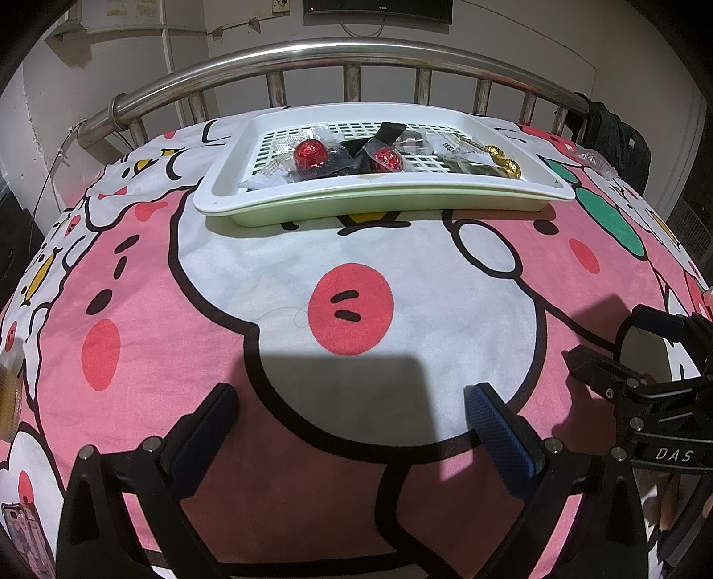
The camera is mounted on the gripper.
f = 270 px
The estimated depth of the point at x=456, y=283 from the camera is 151 mm.
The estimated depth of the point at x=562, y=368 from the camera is 116 mm.
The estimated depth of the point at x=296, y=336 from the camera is 131 mm.
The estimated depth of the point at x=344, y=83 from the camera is 371 mm.
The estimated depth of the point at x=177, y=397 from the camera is 108 mm.
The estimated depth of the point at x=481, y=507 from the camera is 81 mm.
